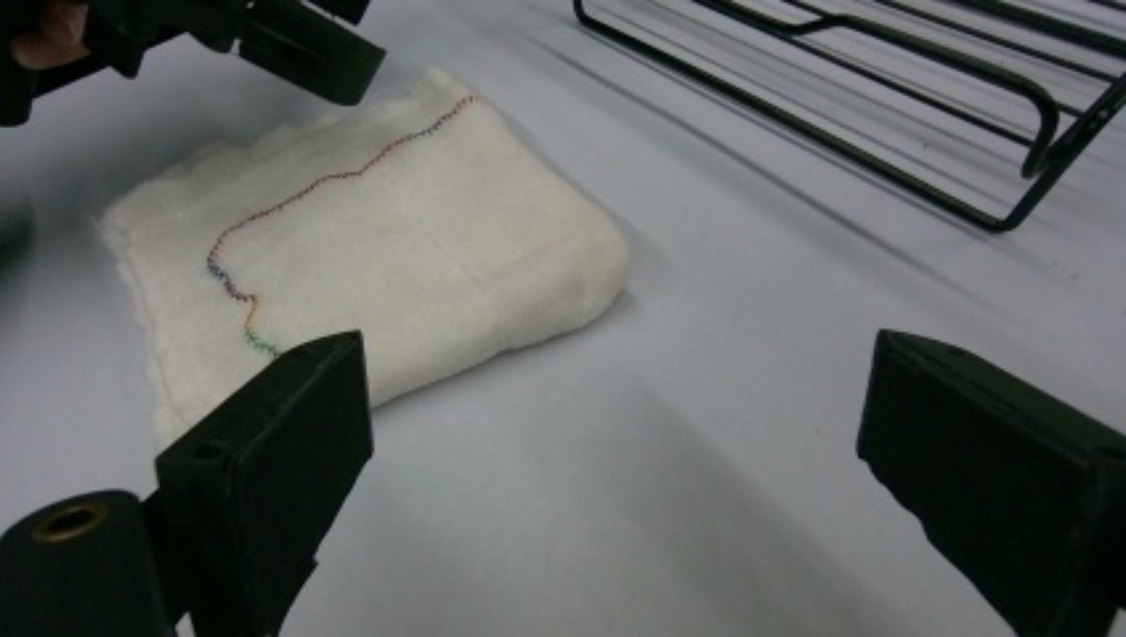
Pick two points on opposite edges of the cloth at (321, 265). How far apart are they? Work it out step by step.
Actual size ≈ 14.1 cm
Edges: (147, 326), (564, 181)
Apparent size = √((564 - 147)² + (326 - 181)²) = 441 px
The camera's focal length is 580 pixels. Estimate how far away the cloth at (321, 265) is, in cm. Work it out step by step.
Depth = focal length × actual size / apparent size = 580 × 14.1 / 441 = 18.5 cm
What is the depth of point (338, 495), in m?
0.083
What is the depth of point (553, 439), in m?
0.160
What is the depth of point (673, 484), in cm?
14.9
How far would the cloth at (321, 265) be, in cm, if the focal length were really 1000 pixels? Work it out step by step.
Depth = focal length × actual size / apparent size = 1000 × 14.1 / 441 = 32.0 cm
